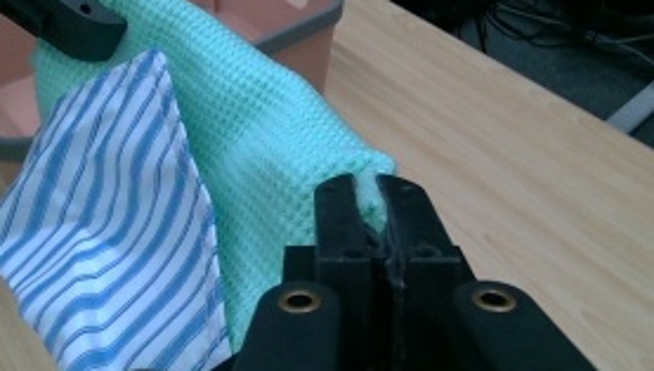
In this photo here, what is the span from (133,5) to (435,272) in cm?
12.8

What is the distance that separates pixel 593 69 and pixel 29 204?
184.9cm

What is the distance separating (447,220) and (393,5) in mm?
288

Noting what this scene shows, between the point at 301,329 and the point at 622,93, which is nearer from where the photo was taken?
the point at 301,329

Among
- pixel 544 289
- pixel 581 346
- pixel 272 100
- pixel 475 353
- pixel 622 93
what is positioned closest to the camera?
pixel 475 353

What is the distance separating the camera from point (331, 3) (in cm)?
39.9

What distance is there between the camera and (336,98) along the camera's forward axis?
17.37 inches

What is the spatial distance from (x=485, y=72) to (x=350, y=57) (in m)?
0.127

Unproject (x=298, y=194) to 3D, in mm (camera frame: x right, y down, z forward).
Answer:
(-6, 2, 103)

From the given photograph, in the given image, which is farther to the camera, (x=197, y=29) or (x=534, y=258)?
(x=534, y=258)

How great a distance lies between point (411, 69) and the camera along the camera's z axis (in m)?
0.477

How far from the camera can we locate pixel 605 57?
1.731m

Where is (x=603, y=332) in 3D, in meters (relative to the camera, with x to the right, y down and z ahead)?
(0.168, 0.089, 0.312)

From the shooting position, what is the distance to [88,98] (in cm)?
14.8

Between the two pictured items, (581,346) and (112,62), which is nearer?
(112,62)

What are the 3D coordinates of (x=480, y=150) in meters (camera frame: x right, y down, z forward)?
(0.123, -0.028, 0.411)

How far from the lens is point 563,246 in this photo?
35.3 centimetres

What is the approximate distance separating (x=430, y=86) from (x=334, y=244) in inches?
16.01

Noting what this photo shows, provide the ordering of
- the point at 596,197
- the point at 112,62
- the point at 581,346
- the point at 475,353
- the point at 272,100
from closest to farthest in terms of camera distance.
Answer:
1. the point at 475,353
2. the point at 272,100
3. the point at 112,62
4. the point at 581,346
5. the point at 596,197

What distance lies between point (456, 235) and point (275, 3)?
10.02 inches

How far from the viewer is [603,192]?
38.9cm

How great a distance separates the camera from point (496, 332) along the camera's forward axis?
61mm

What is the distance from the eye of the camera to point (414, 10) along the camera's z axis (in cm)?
173.2
